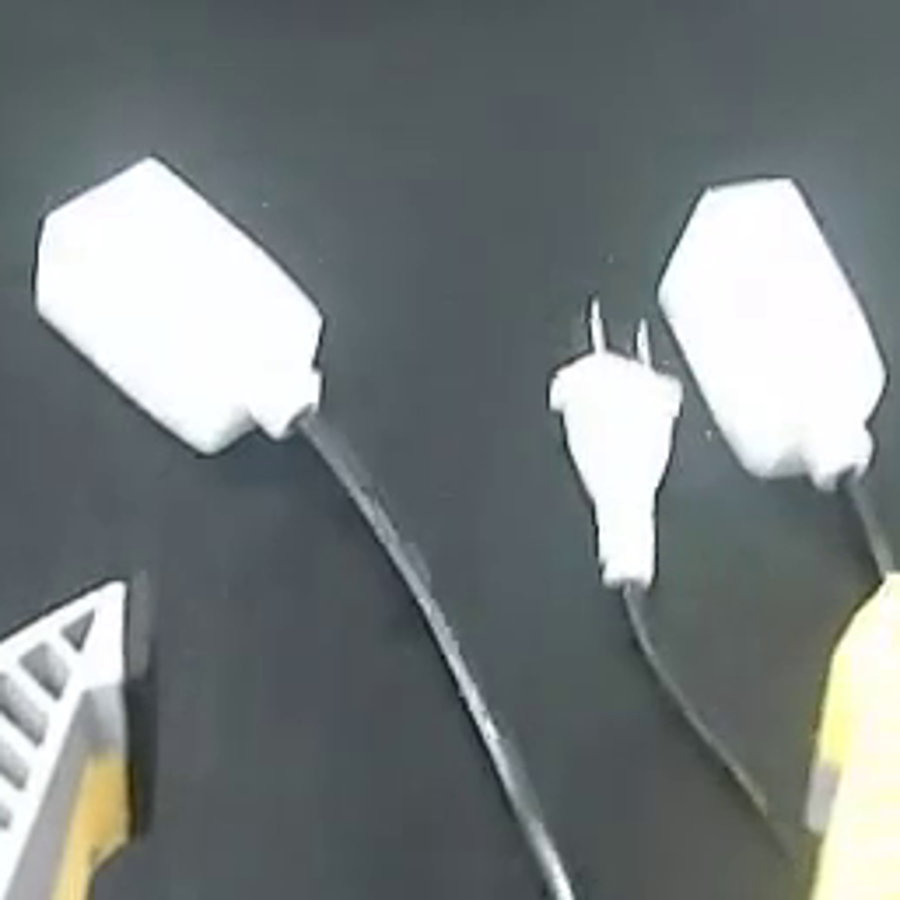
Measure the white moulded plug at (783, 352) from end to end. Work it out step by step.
Physical span ≈ 6.1 cm
Opposite edges: (705, 196), (846, 478)
Apparent span = √((846 − 705)² + (478 − 196)²) = 315 px
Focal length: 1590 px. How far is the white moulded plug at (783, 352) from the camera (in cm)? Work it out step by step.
Depth = focal length × physical span / apparent span = 1590 × 6.1 / 315 = 30.8 cm
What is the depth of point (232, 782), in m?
0.248
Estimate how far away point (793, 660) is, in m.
0.281
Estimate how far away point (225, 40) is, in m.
0.355
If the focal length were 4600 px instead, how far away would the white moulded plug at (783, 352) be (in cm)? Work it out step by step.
Depth = focal length × physical span / apparent span = 4600 × 6.1 / 315 = 89.1 cm
